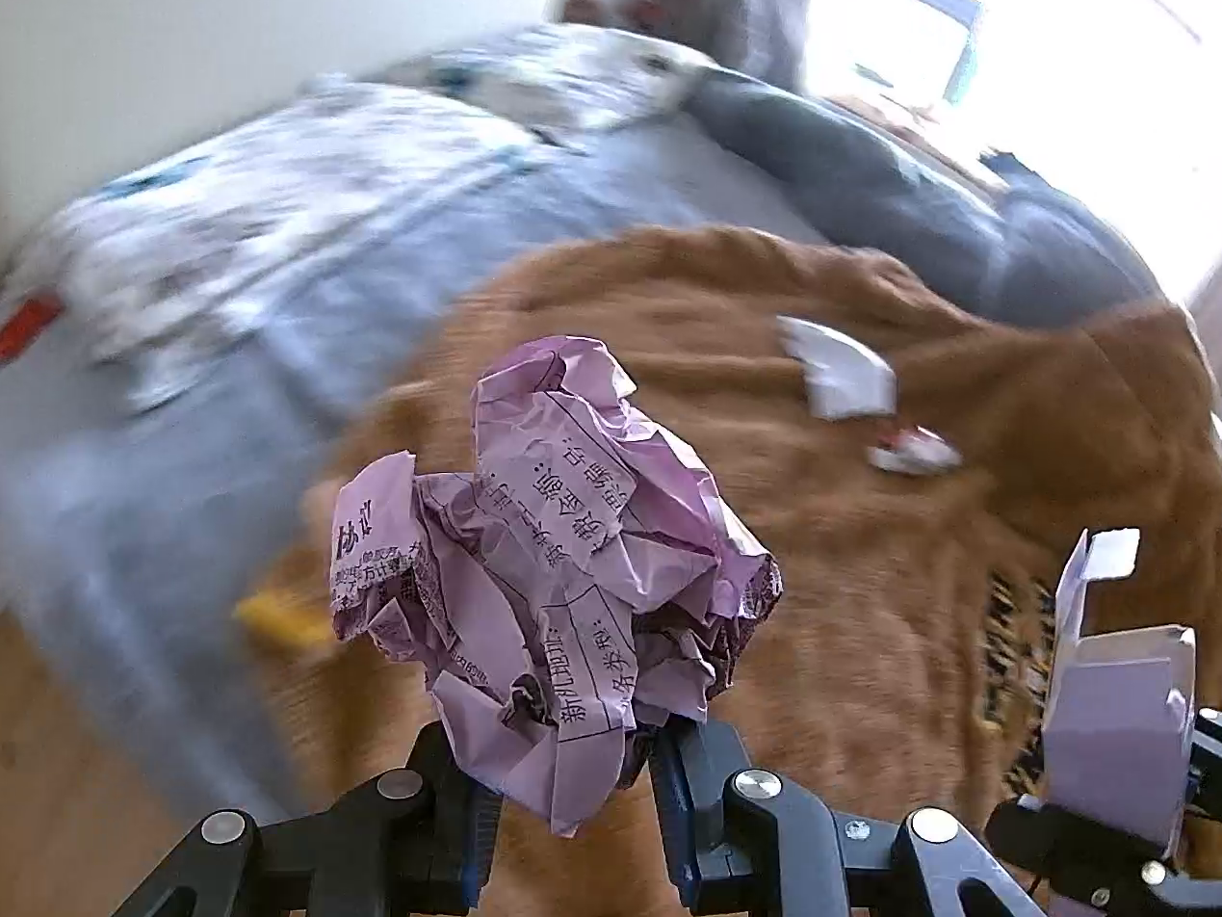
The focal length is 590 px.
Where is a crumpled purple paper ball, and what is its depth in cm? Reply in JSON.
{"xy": [559, 562], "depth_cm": 8.1}
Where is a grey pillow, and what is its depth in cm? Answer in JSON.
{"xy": [860, 166], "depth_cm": 75.0}
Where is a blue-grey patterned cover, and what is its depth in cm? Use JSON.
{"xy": [262, 251], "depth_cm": 42.0}
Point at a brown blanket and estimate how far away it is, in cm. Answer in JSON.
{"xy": [860, 617], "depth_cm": 38.0}
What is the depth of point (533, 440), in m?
0.085
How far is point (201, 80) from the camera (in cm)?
52.2
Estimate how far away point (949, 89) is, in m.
1.638
